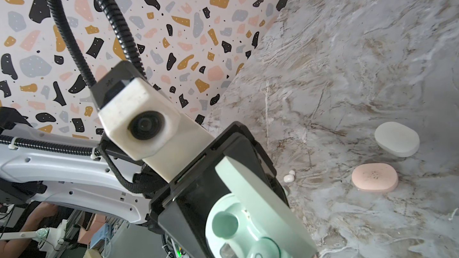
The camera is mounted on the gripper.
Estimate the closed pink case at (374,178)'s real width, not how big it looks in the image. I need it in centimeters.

Roughly 4.3 cm

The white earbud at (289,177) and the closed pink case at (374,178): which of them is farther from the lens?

The white earbud

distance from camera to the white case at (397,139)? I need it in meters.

Roughly 0.329 m

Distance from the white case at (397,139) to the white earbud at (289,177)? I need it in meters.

Roughly 0.188 m

